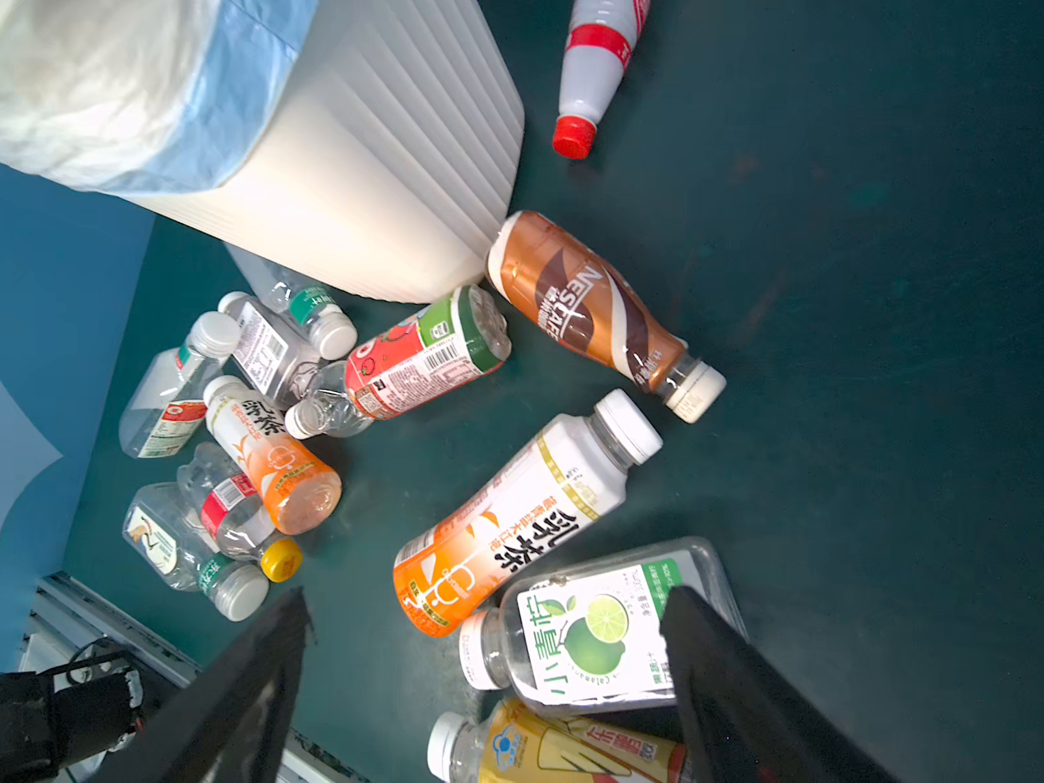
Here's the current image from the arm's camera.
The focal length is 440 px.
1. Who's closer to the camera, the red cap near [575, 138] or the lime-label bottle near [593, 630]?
lime-label bottle
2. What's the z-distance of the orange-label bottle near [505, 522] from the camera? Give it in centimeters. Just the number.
26
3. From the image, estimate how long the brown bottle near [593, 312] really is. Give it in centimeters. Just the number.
16
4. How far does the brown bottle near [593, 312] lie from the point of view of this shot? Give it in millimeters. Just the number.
265
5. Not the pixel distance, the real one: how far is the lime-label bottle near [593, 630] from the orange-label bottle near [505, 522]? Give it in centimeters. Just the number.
7
